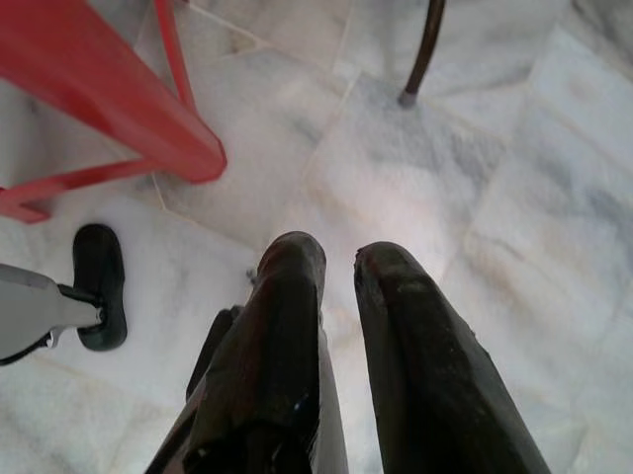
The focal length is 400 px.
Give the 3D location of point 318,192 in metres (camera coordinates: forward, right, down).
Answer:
(0.654, 0.007, -0.067)

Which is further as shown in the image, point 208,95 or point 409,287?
point 208,95

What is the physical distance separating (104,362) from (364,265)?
67.8cm

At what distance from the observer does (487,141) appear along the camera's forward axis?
67.0 cm

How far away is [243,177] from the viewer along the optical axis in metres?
0.650

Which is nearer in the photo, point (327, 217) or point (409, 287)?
point (409, 287)

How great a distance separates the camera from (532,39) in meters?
0.676

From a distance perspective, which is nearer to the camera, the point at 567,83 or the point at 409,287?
the point at 409,287

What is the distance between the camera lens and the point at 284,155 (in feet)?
2.146

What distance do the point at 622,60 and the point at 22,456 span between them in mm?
1183

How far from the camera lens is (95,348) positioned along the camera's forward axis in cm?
61.7

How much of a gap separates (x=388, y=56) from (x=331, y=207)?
0.270m

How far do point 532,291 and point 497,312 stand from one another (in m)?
0.070

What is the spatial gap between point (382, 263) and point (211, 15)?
70.9 cm

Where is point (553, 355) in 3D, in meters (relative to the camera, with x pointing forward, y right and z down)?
(0.673, 0.405, 0.207)

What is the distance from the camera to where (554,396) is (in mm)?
672

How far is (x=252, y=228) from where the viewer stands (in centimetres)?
64.7

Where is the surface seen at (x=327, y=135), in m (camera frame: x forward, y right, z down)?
(0.658, 0.022, -0.160)

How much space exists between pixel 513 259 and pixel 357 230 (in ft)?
0.889

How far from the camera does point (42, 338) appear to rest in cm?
44.8

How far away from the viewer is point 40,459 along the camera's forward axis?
0.633 m
